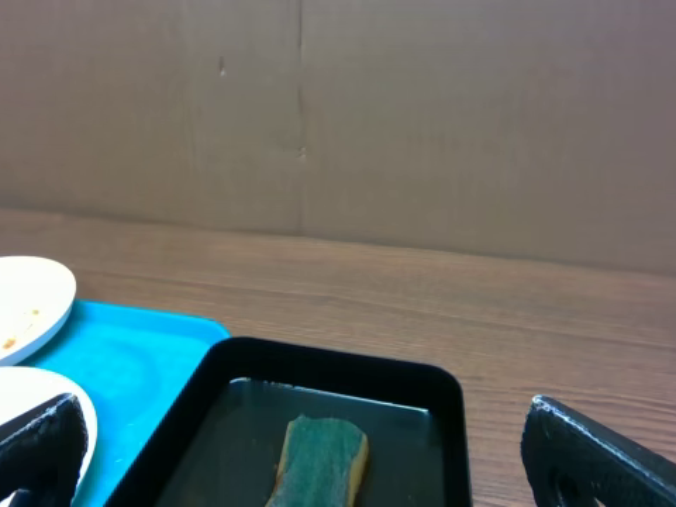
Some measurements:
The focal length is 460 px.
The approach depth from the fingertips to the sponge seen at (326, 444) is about 0.139 m.
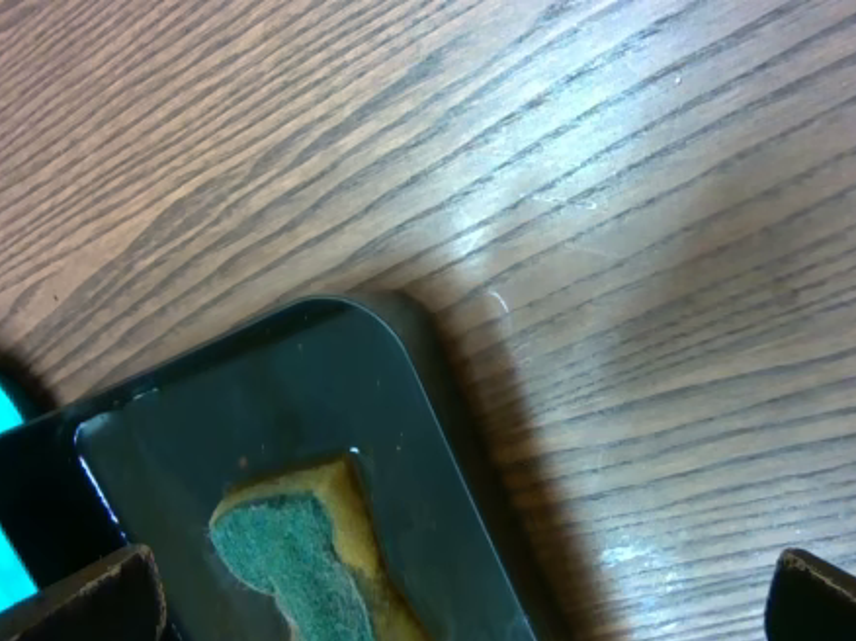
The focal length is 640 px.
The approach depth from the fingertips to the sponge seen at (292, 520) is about 0.098 m.
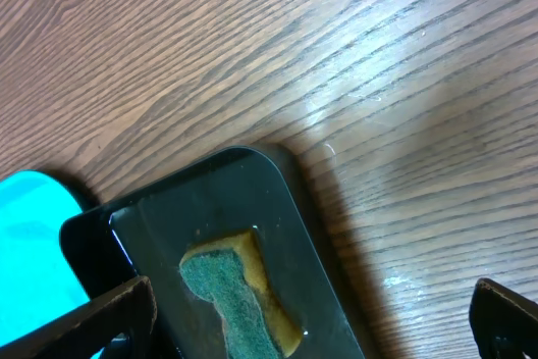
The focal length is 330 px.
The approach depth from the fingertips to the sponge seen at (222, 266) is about 0.098 m.
